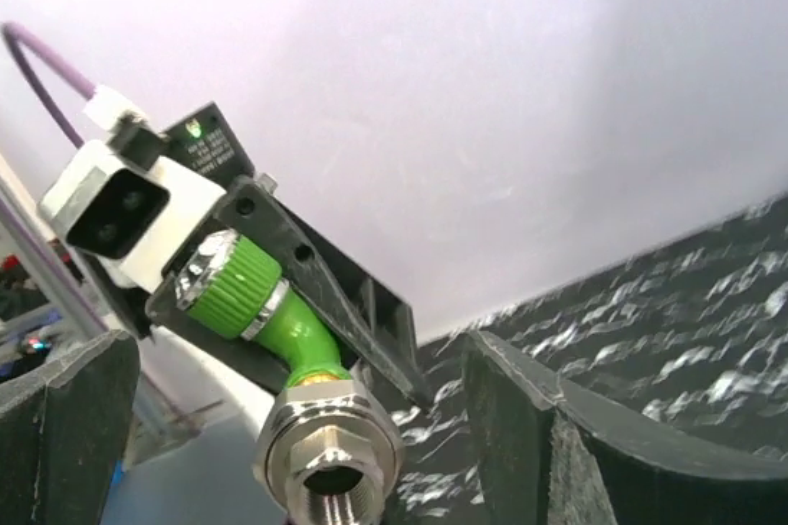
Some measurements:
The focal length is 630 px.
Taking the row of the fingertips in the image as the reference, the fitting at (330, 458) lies below it.
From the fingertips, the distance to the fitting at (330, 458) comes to 1.3 inches.
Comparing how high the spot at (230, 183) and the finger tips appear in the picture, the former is higher.
